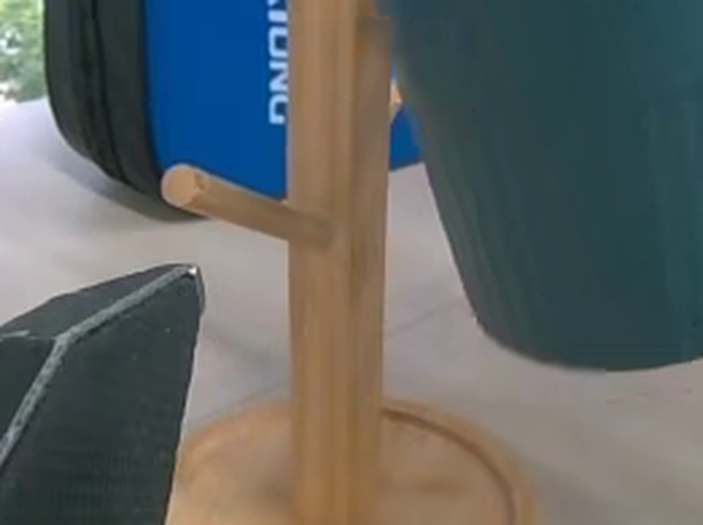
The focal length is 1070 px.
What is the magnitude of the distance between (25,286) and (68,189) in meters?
0.119

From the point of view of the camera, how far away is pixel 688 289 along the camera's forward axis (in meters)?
0.193

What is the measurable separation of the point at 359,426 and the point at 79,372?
23.6cm

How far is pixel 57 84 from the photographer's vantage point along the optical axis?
0.574 metres

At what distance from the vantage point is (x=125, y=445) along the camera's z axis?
0.085 metres

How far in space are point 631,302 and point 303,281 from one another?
0.383 ft

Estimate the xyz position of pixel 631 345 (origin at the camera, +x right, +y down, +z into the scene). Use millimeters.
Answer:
(54, 16, 202)

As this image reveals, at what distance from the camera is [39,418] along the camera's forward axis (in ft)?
0.232

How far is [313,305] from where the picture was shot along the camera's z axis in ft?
0.969

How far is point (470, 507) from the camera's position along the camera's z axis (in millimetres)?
318

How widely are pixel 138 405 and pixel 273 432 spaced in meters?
0.259

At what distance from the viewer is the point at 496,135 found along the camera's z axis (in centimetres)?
18.9

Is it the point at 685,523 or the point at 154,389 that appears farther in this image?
the point at 685,523

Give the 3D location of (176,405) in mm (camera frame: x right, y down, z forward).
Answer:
(-15, 13, 98)

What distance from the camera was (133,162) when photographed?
0.545 meters

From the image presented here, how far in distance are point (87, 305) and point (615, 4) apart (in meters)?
0.112

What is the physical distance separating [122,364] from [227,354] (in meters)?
0.336

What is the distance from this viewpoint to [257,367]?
0.408 metres

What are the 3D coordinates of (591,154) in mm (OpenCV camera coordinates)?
(42, -19, 182)
